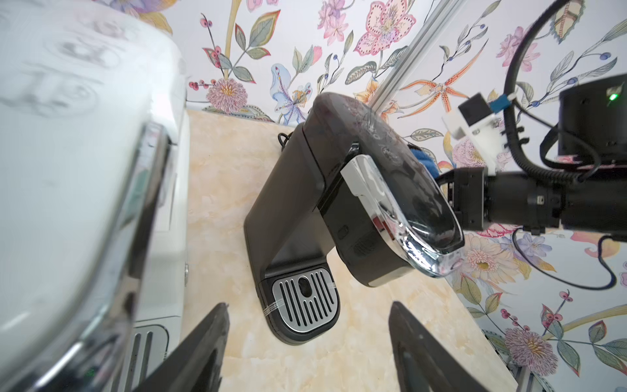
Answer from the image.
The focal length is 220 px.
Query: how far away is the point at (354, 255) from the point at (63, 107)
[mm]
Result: 198
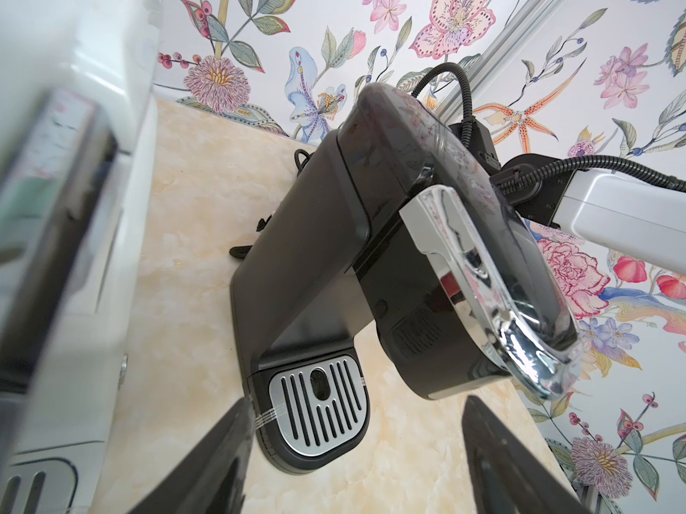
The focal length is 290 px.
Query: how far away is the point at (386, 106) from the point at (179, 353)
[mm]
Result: 243
